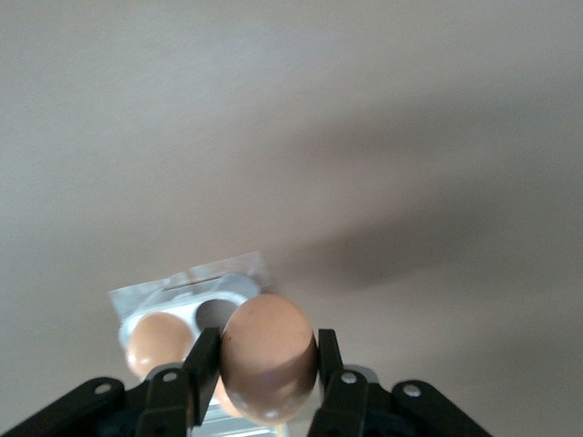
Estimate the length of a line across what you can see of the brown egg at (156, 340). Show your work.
True size ≈ 4.3 cm
Edge pixels: (126, 354), (188, 327)
Apparent size = √((188 − 126)² + (354 − 327)²) = 68 px
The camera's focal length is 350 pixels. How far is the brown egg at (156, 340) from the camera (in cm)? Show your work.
Depth = focal length × true size / apparent size = 350 × 4.3 / 68 = 22.1 cm
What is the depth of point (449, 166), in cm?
23.9
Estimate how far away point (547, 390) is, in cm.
29.3
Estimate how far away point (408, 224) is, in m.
0.25
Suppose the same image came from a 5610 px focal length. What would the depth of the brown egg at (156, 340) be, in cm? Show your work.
Depth = focal length × true size / apparent size = 5610 × 4.3 / 68 = 354.8 cm
